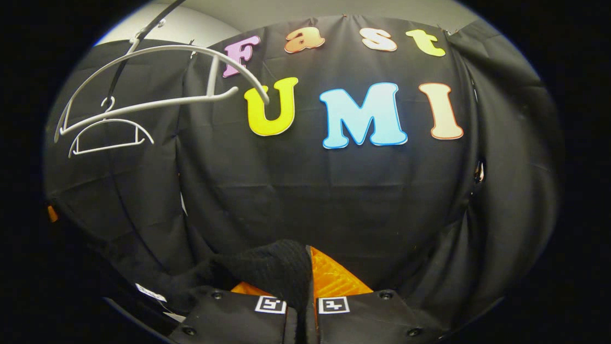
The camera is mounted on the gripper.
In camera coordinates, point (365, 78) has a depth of 646 mm.
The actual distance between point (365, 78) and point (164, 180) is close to 1284 mm.
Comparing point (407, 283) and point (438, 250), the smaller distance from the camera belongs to point (438, 250).
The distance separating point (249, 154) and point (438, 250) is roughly 1079 mm.
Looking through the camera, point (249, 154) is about 807 mm away.
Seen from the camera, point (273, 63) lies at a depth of 772 mm.
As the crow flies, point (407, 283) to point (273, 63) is 1589 mm.
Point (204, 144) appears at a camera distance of 874 mm.
